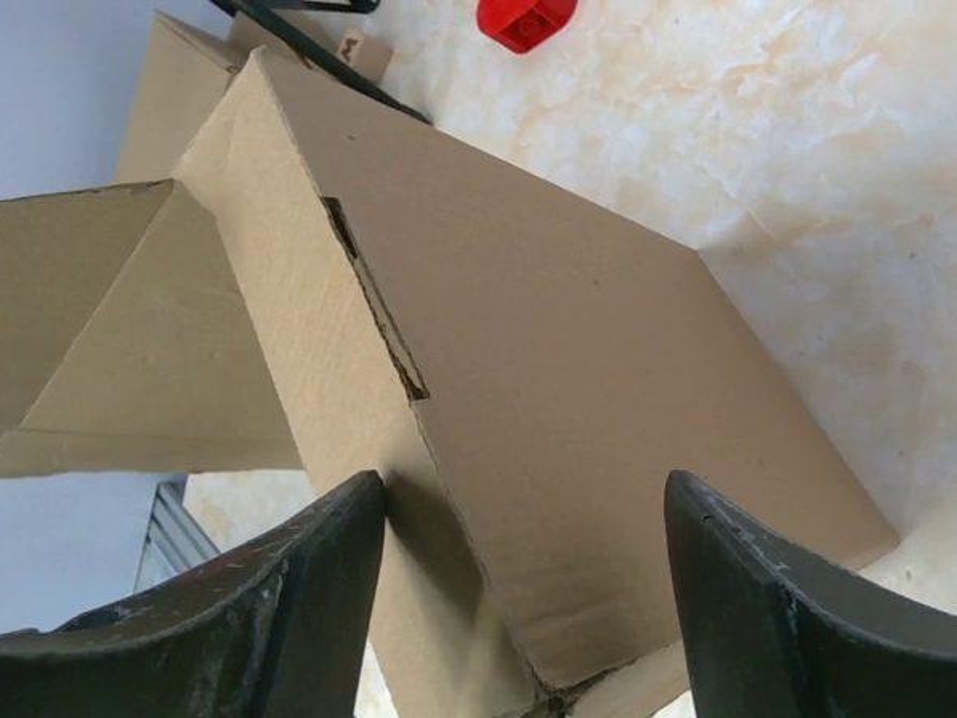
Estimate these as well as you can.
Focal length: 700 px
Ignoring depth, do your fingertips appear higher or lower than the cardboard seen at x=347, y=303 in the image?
lower
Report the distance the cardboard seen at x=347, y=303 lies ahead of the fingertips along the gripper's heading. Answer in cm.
3.6 centimetres
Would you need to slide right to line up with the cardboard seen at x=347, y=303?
no
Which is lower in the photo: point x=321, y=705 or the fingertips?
point x=321, y=705
